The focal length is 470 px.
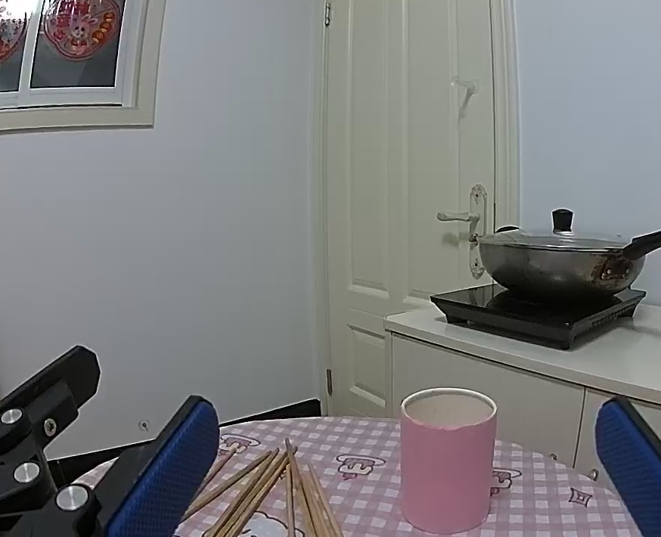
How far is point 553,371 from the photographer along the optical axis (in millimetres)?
548

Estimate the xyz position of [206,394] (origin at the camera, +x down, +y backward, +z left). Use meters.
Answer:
(0.491, -1.768, 0.503)

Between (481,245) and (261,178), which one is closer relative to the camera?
(481,245)

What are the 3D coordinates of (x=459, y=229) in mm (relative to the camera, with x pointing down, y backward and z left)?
(-112, -1293, -365)

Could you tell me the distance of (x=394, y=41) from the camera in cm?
144.8

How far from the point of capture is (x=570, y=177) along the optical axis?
0.99 m

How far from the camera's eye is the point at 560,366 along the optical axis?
54.1 centimetres

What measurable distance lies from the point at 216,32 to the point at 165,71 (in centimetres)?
26.3

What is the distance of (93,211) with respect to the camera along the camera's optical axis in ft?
4.87

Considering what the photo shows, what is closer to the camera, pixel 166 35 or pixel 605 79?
pixel 605 79

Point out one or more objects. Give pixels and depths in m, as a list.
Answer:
- pink cup [447, 460]: 0.331 m

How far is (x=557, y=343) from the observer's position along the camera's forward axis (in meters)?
0.61

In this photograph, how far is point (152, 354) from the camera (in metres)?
1.64

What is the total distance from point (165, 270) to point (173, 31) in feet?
2.93

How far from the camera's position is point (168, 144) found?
1.60m

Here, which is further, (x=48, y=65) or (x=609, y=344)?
(x=48, y=65)

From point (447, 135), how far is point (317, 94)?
0.74 meters

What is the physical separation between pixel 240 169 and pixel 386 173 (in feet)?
1.91
